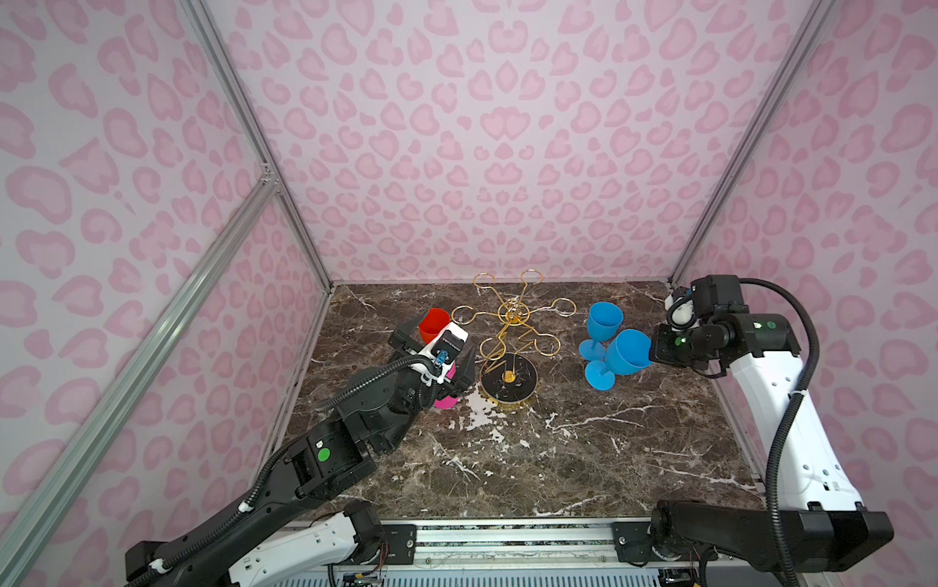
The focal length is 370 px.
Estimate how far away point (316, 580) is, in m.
0.71
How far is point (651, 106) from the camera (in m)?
0.86
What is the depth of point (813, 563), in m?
0.41
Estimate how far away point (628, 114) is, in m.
0.88
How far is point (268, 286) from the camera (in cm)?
96.2
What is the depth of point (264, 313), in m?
0.95
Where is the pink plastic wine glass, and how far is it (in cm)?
(448, 402), 95.1 cm
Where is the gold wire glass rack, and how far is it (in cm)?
(506, 376), 96.7 cm
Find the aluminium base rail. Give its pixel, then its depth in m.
(446, 554), 0.739 m
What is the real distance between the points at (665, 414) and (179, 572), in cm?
96.0
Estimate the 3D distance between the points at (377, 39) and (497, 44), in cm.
25.0
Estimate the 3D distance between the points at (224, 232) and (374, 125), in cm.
41.8
